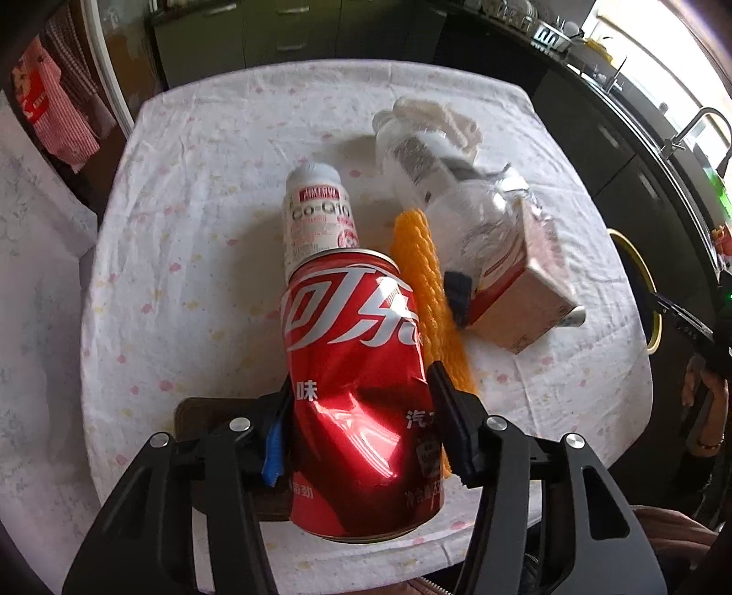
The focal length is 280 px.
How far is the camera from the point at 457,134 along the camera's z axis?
0.199 meters

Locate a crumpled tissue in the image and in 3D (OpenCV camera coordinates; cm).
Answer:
[453, 119], at (7.7, -15.5, 19.4)

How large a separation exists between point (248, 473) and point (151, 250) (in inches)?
7.85

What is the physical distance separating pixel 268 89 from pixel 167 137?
0.133 metres

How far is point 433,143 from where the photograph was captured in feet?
0.555

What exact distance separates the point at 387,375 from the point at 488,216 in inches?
4.43

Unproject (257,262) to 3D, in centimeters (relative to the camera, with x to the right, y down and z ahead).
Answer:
(-7.3, -2.7, 18.5)

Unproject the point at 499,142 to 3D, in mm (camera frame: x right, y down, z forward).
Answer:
(172, -201, 282)

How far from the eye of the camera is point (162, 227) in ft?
0.603

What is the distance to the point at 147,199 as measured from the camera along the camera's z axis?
190 mm

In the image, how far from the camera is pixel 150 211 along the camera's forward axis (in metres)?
0.187

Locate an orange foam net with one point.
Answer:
(423,284)

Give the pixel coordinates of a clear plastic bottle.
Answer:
(421,160)

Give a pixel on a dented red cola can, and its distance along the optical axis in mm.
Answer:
(357, 380), 88 mm

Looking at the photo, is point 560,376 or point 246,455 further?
point 560,376

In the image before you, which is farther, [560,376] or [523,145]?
[523,145]

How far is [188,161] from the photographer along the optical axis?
0.688 ft

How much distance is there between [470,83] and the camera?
1.032ft

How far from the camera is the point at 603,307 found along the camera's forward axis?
0.219 meters

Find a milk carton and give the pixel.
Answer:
(526, 293)

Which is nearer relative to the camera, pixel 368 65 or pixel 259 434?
pixel 259 434

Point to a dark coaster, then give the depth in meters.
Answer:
(201, 417), 0.123 meters

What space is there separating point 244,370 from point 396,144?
183 mm
